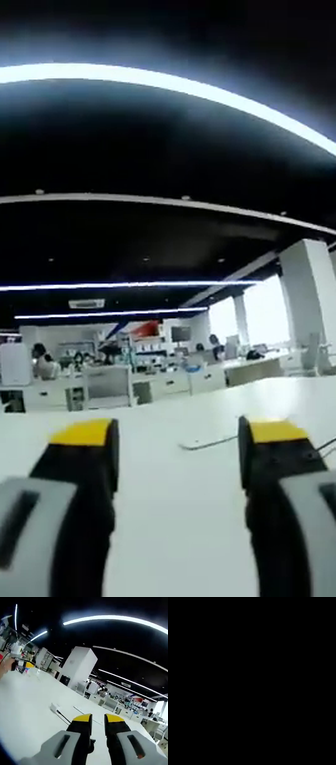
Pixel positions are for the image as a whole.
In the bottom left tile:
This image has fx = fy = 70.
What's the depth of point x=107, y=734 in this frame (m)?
0.064 m
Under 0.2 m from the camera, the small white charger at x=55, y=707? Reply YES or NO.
NO
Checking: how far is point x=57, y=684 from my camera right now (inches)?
47.5 in
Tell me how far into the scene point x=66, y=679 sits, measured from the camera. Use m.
3.126 m
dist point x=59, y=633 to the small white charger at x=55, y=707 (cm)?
422.1 cm
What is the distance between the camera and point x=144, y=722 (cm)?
180.5 cm
